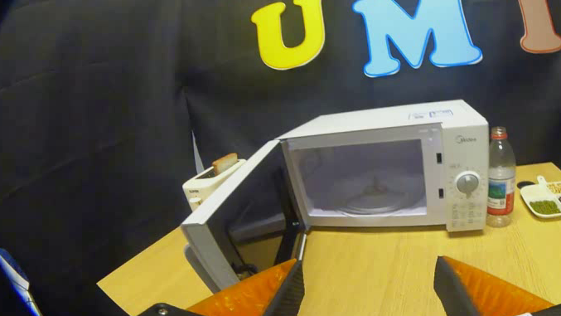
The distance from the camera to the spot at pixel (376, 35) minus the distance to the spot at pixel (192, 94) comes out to -48 cm.
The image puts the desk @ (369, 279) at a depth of 40 cm.
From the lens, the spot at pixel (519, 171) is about 52 cm away.
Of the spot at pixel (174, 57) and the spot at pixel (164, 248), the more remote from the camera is the spot at pixel (174, 57).
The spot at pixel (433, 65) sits 62 cm from the camera.
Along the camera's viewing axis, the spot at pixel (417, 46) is 63 cm out.
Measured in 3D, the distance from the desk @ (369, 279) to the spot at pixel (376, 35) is 73 cm.
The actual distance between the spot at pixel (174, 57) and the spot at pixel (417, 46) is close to 103 cm.
